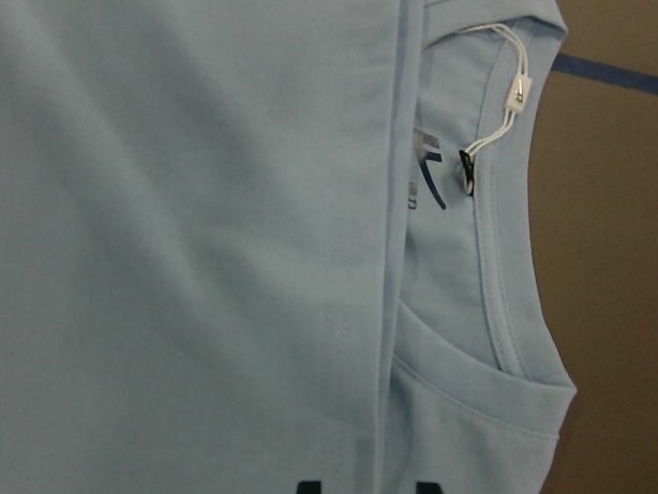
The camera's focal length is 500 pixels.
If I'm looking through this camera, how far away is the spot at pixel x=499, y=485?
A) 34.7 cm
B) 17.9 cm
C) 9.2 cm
B)
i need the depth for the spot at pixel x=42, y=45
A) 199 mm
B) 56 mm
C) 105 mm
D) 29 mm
A)
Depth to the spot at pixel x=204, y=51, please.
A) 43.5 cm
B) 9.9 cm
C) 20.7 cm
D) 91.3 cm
C)
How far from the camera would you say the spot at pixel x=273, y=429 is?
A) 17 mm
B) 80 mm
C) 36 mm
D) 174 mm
D)
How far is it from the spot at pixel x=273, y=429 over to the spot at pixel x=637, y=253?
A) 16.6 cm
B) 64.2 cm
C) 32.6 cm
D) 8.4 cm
A)
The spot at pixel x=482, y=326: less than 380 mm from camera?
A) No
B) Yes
B)
